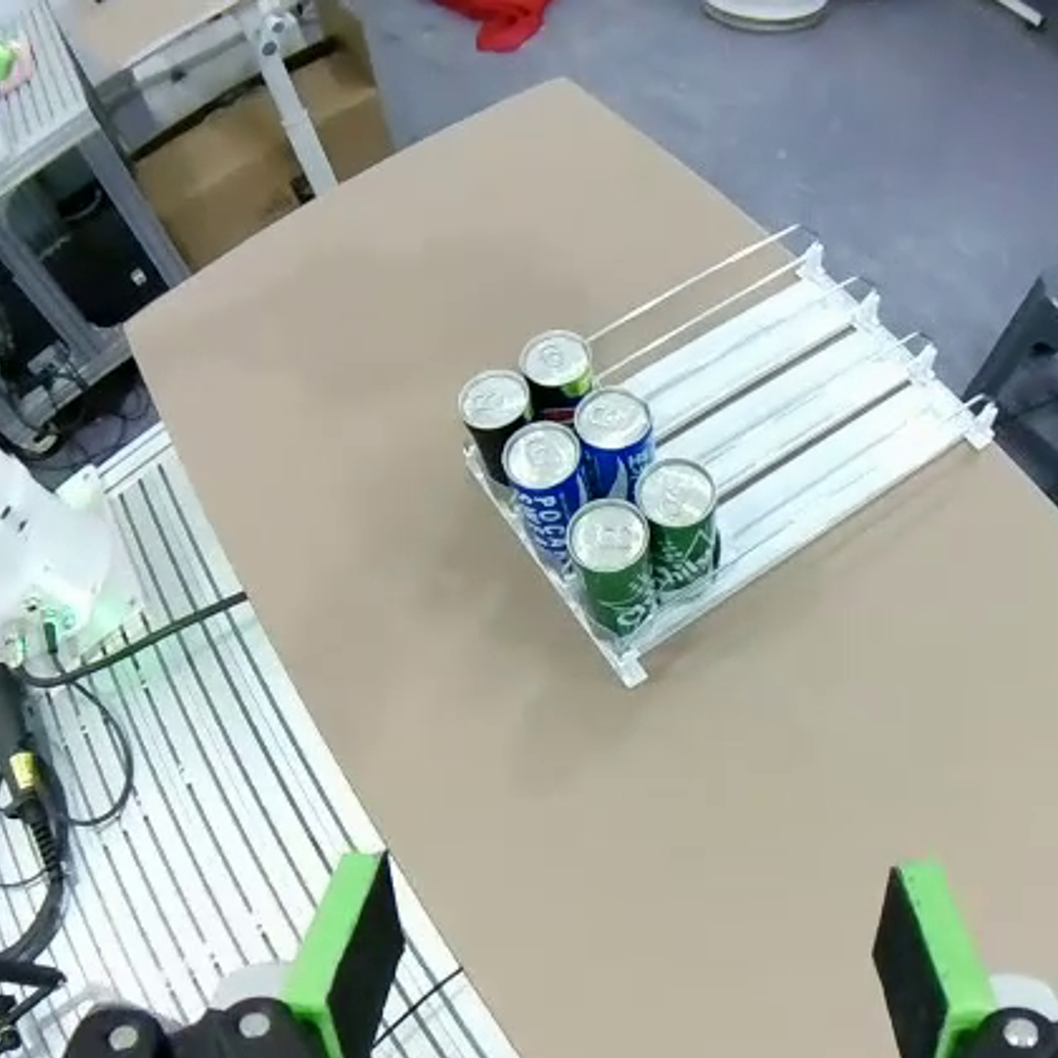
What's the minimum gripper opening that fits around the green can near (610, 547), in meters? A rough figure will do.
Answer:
About 0.05 m across.
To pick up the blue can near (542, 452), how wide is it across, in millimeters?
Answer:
roughly 49 mm
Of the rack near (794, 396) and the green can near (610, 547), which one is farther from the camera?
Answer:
The rack is further away.
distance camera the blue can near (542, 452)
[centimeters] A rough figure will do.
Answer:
Somewhere near 59 cm.
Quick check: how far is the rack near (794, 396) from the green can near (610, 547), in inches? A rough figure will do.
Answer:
~11 in
